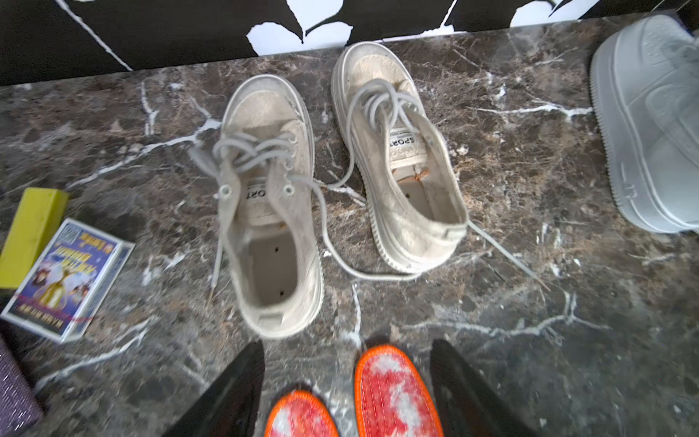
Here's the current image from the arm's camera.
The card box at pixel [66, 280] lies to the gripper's left.
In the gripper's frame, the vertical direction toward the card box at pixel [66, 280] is down.
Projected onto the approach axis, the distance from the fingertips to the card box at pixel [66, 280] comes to 10.9 cm.
